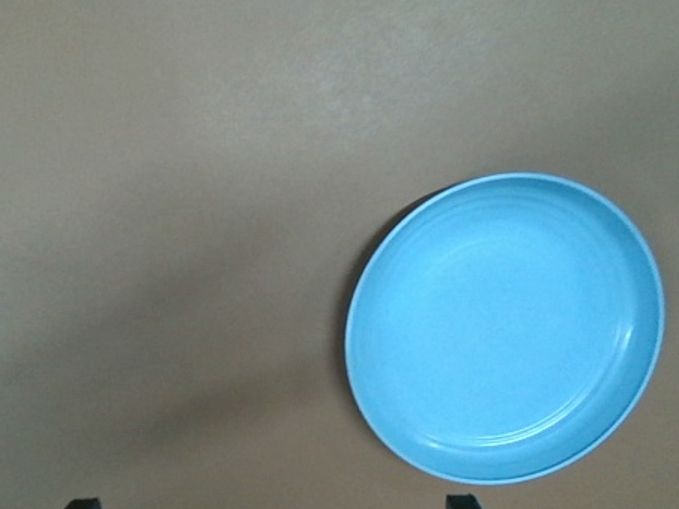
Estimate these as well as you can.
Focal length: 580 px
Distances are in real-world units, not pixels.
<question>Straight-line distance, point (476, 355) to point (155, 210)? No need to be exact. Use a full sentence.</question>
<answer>The real-world distance between point (476, 355) and point (155, 210) is approximately 9 inches.</answer>
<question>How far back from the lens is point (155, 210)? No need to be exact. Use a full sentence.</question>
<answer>The depth of point (155, 210) is 13 inches.</answer>
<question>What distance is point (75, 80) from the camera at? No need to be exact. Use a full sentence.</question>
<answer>In this image, the depth of point (75, 80) is roughly 13 inches.</answer>
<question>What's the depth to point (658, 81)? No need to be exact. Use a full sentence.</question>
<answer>The range from the camera to point (658, 81) is 14 inches.</answer>
